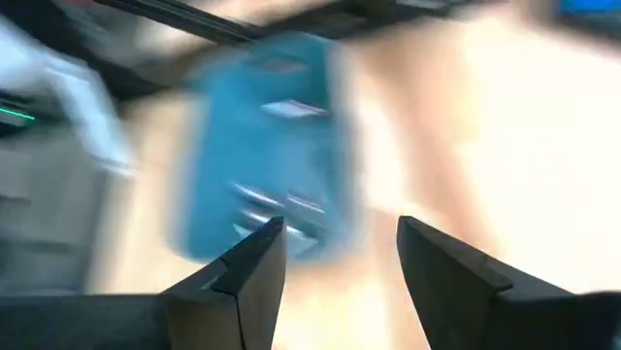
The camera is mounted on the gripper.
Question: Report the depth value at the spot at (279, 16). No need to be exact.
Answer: 17 in.

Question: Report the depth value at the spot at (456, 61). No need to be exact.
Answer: 13 in.

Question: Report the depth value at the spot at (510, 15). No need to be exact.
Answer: 13 in.

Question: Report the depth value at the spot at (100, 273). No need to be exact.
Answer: 14 in.

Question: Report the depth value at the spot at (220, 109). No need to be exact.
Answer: 14 in.

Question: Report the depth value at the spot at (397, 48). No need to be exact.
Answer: 14 in.

